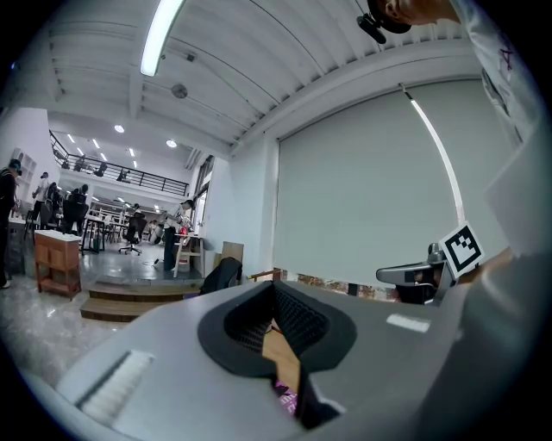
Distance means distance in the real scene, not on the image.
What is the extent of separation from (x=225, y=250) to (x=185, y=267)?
3.620 feet

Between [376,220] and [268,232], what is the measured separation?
109.9 centimetres

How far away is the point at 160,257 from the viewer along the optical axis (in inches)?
101.41

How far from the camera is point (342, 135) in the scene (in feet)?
3.655

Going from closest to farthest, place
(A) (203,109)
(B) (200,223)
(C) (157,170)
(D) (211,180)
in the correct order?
(A) (203,109)
(B) (200,223)
(D) (211,180)
(C) (157,170)

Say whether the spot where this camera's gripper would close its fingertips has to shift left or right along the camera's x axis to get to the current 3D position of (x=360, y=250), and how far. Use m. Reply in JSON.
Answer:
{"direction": "right", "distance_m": 0.682}

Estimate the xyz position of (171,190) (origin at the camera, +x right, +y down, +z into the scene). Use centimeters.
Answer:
(-427.7, -111.9, 459.7)

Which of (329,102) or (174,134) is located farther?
(174,134)

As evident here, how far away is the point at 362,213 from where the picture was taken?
0.924 meters

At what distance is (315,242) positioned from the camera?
1.184 meters

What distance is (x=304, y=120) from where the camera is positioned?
4.733 feet

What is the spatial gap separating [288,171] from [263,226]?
2.488ft

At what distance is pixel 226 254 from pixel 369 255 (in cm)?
184.0

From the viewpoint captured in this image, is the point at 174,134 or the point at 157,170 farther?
the point at 157,170

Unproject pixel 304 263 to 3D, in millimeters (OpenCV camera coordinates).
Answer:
(307, 456, 1229)

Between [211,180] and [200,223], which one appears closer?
[200,223]

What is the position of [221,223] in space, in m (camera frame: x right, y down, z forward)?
(-0.943, 0.113, 2.272)

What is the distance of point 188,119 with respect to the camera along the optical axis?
63.57 inches

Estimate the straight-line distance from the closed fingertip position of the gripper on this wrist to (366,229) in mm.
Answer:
1062

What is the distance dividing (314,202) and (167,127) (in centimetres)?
253.4

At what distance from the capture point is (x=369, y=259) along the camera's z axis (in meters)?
0.831

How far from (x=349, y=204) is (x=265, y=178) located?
3.305ft

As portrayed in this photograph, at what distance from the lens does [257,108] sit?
1564 millimetres

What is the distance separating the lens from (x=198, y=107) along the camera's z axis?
142.4 centimetres

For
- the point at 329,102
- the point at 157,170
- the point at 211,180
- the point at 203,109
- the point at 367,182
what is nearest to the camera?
the point at 367,182

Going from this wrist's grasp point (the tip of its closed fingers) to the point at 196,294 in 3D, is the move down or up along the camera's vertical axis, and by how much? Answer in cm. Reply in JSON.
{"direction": "down", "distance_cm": 77.0}

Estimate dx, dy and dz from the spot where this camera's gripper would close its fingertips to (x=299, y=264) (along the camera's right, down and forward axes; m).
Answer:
(0.262, 0.430, 1.148)
